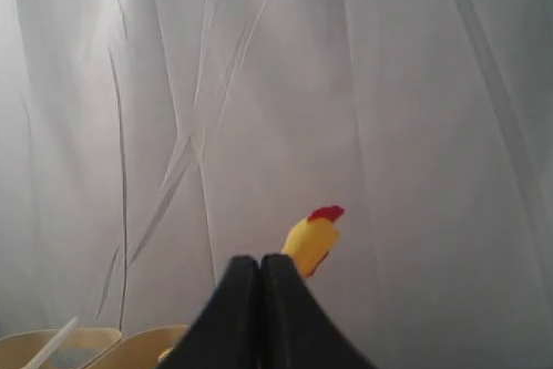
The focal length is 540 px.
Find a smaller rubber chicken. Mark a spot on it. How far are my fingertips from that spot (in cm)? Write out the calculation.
Where the fingertips would meet: at (257, 293), depth ≈ 12.0 cm
Smaller rubber chicken: at (314, 235), depth ≈ 48.6 cm
Forward = object depth − fingertip depth = 48.6 − 12.0 = 36.6 cm
Right of the fingertips ≈ 4.9 cm
Down from the fingertips ≈ 4.6 cm
Total distance = √(forward² + right² + down²) = √(36.6² + 4.9² + 4.6²) = 37.2 cm
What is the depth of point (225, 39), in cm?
83.7
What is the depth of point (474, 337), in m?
0.758
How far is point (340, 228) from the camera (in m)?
0.797
